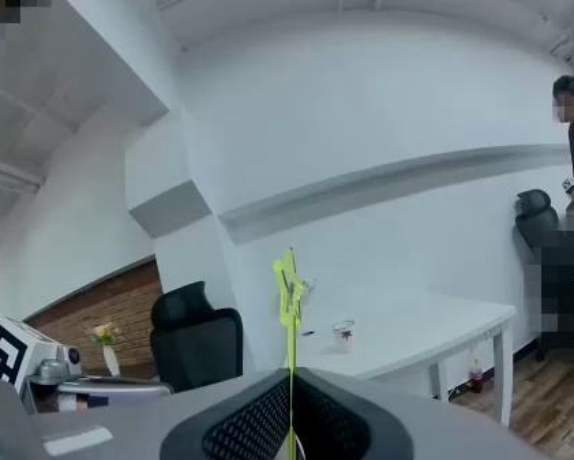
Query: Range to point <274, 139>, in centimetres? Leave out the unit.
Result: 112.4
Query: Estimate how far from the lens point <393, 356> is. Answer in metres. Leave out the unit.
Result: 0.471
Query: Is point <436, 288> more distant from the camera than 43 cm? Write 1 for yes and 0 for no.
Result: 1
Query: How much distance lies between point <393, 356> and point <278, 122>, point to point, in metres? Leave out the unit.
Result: 1.232
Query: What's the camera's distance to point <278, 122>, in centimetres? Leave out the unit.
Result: 114.7
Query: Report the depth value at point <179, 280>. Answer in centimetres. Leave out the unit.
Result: 99.3
